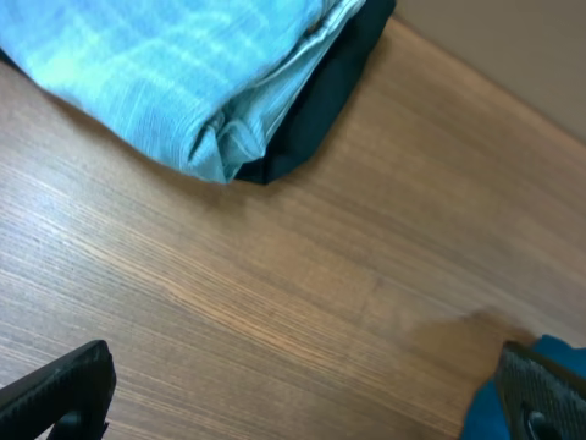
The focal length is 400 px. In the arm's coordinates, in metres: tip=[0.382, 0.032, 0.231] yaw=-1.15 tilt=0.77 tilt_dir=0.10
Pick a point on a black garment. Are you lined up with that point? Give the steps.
Black garment: pixel (296, 142)
Where the gripper would land, going straight down: (219, 336)
Offset right in the image: about 0.053 m
Offset up in the image: about 0.163 m
Image right, in the arm's axes = (cos(yaw), sin(yaw)) = (cos(-1.15), sin(-1.15)) = (0.408, -0.913)
Image up, in the arm's axes = (-sin(yaw), cos(yaw)) = (0.913, 0.408)
Move = offset right * image right + offset up * image up = 0.053 * (0.408, -0.913) + 0.163 * (0.913, 0.408) = (0.170, 0.018) m
New position = tip + move = (0.382, 0.032) + (0.170, 0.018) = (0.552, 0.050) m
Length of the move = sqrt(0.170^2 + 0.018^2) = 0.171 m
Lined up (within 0.02 m)? 0.171 >= 0.02, so no
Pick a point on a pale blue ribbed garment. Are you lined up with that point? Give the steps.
Pale blue ribbed garment: pixel (187, 71)
Where the gripper would land, going straight down: (219, 336)
Offset right in the image: about -0.039 m
Offset up in the image: about 0.168 m
Image right, in the arm's axes = (cos(yaw), sin(yaw)) = (cos(-1.15), sin(-1.15)) = (0.408, -0.913)
Image up, in the arm's axes = (-sin(yaw), cos(yaw)) = (0.913, 0.408)
Move = offset right * image right + offset up * image up = -0.039 * (0.408, -0.913) + 0.168 * (0.913, 0.408) = (0.137, 0.104) m
New position = tip + move = (0.382, 0.032) + (0.137, 0.104) = (0.519, 0.136) m
Length of the move = sqrt(0.137^2 + 0.104^2) = 0.172 m
Lined up (within 0.02 m)? 0.172 >= 0.02, so no
